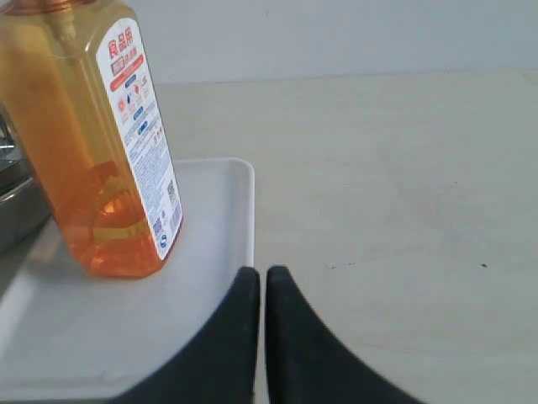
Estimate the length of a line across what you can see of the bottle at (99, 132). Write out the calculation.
Physical span ≈ 9.7 cm
Endpoints: (25, 151), (160, 118)
Span in the image = √((160 - 25)² + (151 - 118)²) = 139 px
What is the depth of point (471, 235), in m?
0.376
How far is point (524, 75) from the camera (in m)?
0.653
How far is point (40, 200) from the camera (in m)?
0.369
